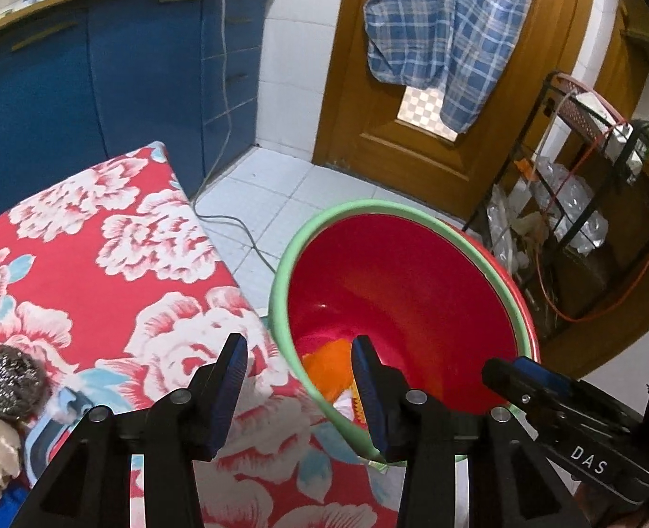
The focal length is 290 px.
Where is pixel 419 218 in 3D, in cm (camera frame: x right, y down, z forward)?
(10.4, -5.0, 30.0)

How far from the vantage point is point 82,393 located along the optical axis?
113 mm

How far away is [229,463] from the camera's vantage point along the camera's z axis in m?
0.116

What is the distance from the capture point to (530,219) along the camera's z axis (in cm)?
72.6

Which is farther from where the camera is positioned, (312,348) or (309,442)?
(312,348)

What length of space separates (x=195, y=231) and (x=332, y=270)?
16.7cm

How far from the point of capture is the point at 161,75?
1.822 ft

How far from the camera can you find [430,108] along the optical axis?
936mm

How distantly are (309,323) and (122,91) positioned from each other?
0.670 meters

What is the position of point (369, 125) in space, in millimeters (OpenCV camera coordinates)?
(191, -557, 1064)

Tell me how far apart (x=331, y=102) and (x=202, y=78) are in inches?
20.61

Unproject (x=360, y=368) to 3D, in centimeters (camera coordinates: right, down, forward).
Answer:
(1.4, 4.0, 10.5)

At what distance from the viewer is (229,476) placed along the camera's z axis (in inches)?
4.40

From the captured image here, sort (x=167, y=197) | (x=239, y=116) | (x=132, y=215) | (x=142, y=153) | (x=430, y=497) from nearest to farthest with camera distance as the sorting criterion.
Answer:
(x=430, y=497) → (x=132, y=215) → (x=167, y=197) → (x=142, y=153) → (x=239, y=116)

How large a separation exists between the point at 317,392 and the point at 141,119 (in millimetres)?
772

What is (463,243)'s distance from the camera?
297mm

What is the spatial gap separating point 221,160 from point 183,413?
116.6cm

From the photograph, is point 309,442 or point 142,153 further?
point 142,153

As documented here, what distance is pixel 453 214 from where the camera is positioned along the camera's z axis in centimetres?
122.0

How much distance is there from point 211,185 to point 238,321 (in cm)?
105.4

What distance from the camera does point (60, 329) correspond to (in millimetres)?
131

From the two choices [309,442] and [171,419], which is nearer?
[171,419]

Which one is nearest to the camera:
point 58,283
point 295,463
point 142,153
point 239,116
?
point 295,463
